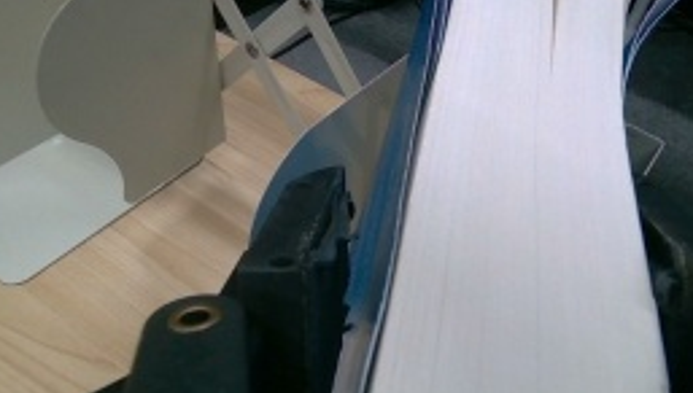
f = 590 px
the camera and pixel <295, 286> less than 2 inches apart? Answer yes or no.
no
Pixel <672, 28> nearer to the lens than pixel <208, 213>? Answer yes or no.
no
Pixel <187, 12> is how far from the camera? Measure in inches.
The range from the camera to pixel <187, 12> is 12.1 inches.
